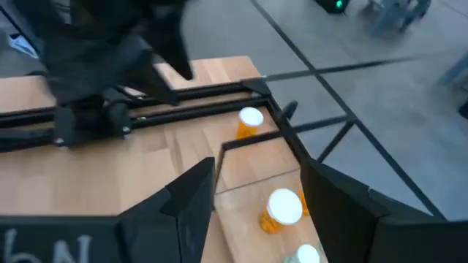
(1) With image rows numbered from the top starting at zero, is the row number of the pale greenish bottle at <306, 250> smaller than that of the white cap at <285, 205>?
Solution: no
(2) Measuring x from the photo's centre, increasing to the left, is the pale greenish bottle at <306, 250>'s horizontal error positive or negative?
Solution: negative
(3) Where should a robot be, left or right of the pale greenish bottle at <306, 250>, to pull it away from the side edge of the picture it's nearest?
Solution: left
